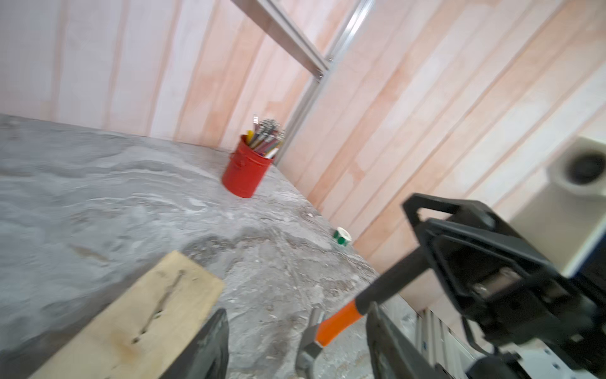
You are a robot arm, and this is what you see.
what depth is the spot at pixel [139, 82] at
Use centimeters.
Approximately 41.5 centimeters.

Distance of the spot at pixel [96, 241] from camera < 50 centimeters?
Yep.

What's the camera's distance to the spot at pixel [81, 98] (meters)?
Depth: 0.366 meters.

